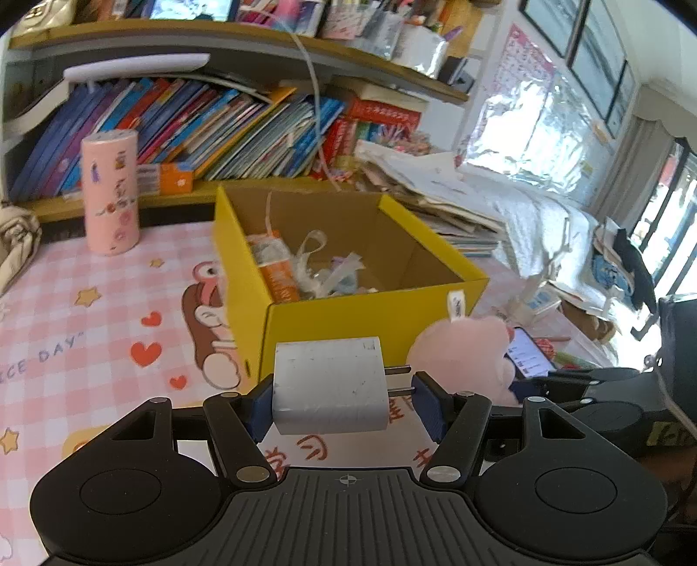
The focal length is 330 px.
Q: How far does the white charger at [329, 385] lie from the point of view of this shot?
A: 13.0 centimeters
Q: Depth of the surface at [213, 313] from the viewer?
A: 34.4 centimeters
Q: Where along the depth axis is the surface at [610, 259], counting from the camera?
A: 213.1 centimeters
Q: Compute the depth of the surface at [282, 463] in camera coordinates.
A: 23.8 centimeters
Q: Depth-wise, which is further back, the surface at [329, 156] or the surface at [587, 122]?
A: The surface at [587, 122]
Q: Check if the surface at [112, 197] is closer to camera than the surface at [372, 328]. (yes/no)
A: No
